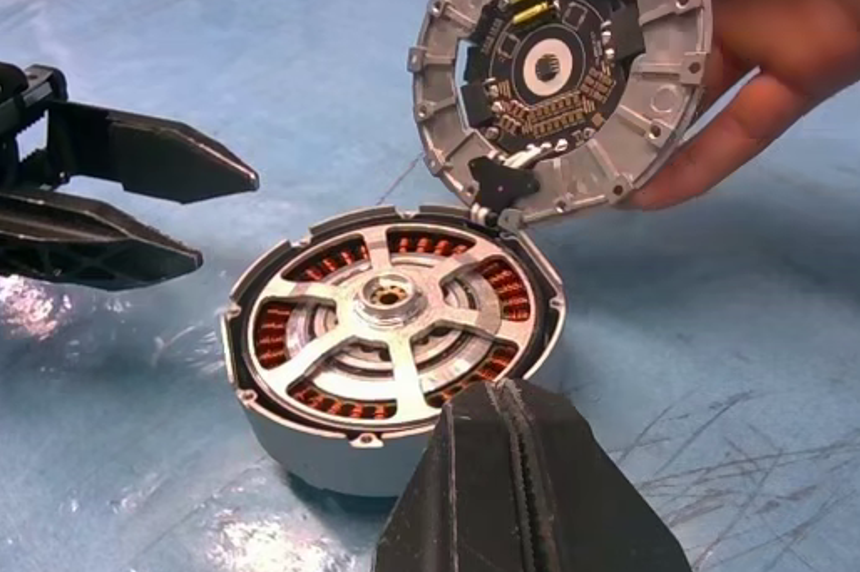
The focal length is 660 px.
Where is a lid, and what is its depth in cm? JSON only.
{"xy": [563, 61], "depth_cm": 18.3}
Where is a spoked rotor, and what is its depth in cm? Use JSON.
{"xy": [392, 325], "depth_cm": 17.6}
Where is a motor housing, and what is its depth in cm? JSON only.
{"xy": [332, 460], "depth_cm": 15.9}
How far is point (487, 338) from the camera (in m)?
0.174
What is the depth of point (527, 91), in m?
0.190
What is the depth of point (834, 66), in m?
0.157
